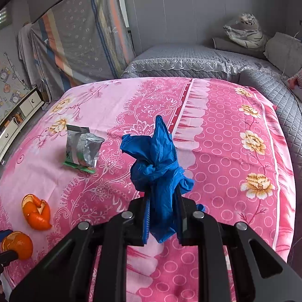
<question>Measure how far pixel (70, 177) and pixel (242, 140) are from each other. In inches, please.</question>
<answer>11.7</answer>
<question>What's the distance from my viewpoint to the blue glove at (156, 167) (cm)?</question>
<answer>11.3</answer>
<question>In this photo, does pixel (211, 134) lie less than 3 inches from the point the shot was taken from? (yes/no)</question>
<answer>No.</answer>
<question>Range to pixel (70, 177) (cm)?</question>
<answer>22.2</answer>
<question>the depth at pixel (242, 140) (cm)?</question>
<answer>19.5</answer>
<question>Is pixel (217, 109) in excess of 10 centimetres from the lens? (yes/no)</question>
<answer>Yes.</answer>
